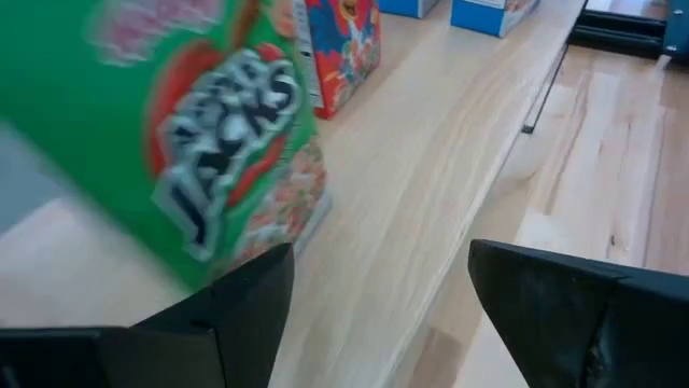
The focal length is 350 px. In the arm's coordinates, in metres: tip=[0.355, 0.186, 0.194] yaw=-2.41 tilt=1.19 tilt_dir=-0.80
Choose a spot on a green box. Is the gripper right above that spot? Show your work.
Green box: at (188, 141)
Spot straight below the gripper: (382, 314)
Gap right in the image ≈ -0.051 m
Gap up in the image ≈ 0.012 m
Image right, in the arm's axes = (cos(yaw), sin(yaw)) = (cos(-2.41), sin(-2.41)) = (-0.744, -0.668)
Image up, in the arm's axes = (-sin(yaw), cos(yaw)) = (0.668, -0.744)
Move = gap right * image right + gap up * image up = -0.051 * (-0.744, -0.668) + 0.012 * (0.668, -0.744) = (0.046, 0.025) m
Goal = tip + move = (0.355, 0.186) + (0.046, 0.025) = (0.401, 0.211) m
Length of the move = sqrt(0.046^2 + 0.025^2) = 0.052 m
Lined up (within 0.02 m)? 0.052 >= 0.02, so no
